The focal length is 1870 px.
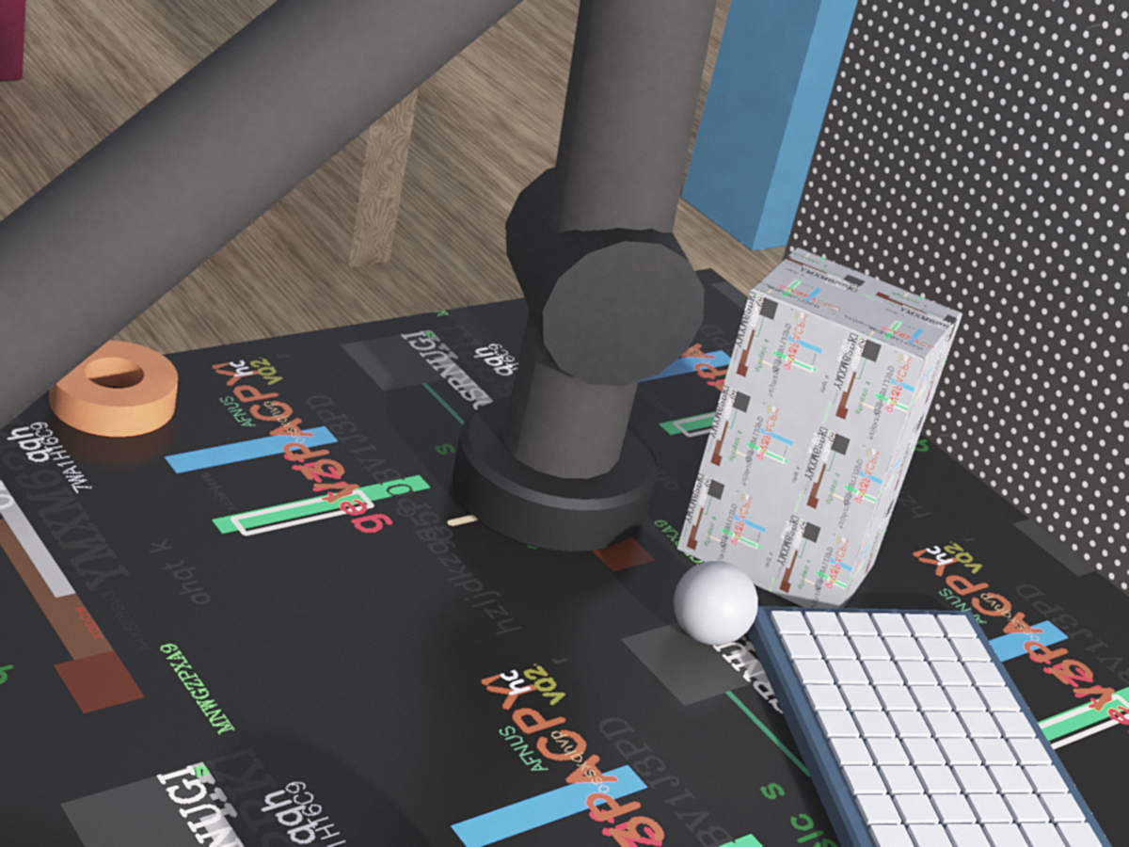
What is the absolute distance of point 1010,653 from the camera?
1004mm

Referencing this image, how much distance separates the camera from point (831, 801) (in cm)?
86.2

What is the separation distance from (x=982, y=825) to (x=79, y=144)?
2138mm

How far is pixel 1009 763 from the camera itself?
0.90 meters

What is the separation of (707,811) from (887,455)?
0.682ft

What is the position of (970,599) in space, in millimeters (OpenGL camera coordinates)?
(226, -98, -1040)

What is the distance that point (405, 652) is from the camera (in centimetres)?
90.6

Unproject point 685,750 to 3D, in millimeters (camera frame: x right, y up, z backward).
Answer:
(57, -155, -886)

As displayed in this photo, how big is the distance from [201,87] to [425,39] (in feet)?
0.31

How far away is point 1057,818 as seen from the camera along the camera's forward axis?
87.1 cm

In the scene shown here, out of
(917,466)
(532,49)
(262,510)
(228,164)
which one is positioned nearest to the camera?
(228,164)

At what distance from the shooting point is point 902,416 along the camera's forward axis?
928 millimetres

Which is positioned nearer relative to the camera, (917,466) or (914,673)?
(914,673)

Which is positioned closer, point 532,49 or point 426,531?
point 426,531

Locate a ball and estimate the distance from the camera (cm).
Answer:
(715, 602), 93.2 cm

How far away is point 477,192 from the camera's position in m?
2.84

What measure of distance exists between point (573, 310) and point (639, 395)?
0.788 feet

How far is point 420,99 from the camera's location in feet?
10.15
